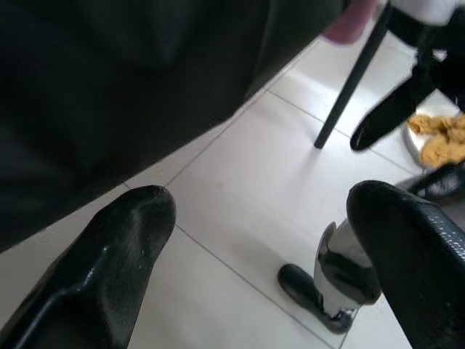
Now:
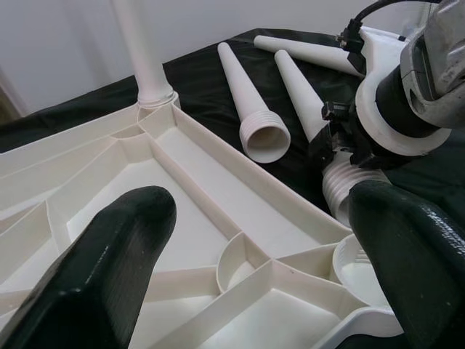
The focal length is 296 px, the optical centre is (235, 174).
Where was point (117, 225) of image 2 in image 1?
on the gripper
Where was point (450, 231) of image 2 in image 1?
on the gripper
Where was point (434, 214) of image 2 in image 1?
on the gripper
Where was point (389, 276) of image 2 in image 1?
on the gripper
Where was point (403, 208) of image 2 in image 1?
on the gripper
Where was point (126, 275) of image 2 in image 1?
on the gripper
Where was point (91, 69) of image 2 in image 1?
out of view
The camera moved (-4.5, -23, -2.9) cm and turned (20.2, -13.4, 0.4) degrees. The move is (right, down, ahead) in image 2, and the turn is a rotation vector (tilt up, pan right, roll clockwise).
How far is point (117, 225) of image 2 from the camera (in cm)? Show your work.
Same point in image 1: it moves with the camera, so can't triangulate
Estimated depth: about 6.8 cm
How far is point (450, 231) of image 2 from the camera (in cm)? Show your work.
Same point in image 1: it moves with the camera, so can't triangulate
Estimated depth: about 6.3 cm
